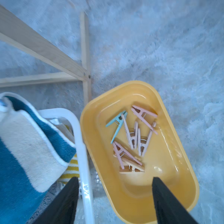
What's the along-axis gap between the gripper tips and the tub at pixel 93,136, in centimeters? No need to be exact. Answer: 16
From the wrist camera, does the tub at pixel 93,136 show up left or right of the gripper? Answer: left
